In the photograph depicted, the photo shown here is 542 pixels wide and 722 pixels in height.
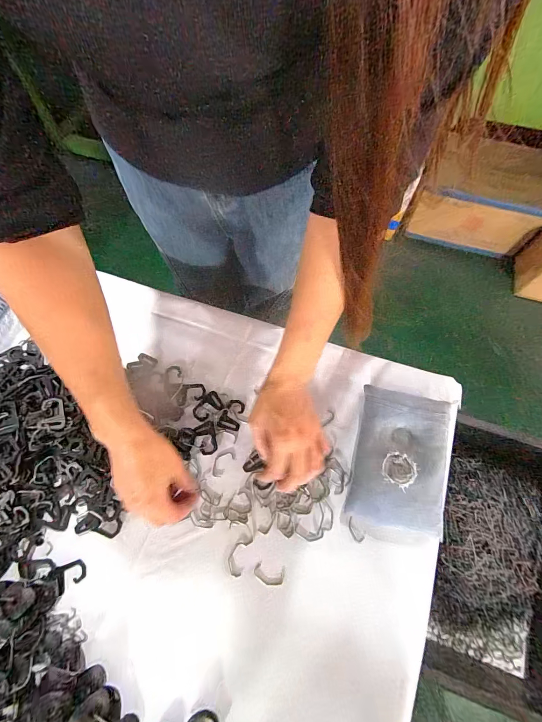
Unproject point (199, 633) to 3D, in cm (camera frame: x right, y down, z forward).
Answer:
(-8.1, 30.6, 36.4)

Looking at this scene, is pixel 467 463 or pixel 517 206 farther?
pixel 517 206

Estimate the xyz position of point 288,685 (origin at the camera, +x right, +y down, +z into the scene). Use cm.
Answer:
(1.9, 35.0, 34.9)

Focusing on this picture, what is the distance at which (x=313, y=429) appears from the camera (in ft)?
1.200

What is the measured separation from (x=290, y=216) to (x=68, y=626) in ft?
1.804

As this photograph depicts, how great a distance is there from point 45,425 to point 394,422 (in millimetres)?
436

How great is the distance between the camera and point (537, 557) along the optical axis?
0.472 m

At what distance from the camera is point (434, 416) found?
1.343 ft

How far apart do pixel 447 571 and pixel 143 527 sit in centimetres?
42.9

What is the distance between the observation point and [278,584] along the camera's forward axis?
1.243 feet

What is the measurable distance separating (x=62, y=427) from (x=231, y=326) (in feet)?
0.843

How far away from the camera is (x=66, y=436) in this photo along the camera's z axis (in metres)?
0.412

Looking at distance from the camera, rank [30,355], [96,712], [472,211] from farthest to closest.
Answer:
[472,211] → [30,355] → [96,712]

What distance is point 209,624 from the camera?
14.43 inches

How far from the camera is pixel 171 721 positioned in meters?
0.338

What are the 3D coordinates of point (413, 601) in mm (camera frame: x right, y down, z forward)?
(163, 275, 370)

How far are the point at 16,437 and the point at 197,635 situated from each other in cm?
31.6

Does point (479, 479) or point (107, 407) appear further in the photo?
point (479, 479)

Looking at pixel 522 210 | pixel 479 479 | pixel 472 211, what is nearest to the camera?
pixel 479 479

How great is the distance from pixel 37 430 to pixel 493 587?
0.636 m

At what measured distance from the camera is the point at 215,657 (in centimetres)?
35.6

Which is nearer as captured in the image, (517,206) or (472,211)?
(517,206)

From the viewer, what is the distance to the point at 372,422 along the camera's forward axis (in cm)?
41.5
